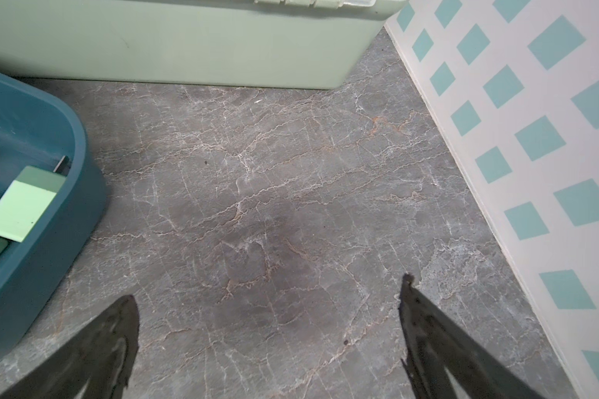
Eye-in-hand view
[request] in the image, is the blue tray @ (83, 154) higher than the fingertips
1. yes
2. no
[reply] 1
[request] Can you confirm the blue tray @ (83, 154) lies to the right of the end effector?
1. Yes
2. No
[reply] 2
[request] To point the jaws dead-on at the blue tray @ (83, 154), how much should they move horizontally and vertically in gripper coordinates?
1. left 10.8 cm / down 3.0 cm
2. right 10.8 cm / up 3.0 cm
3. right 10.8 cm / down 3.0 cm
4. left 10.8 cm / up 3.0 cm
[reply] 4
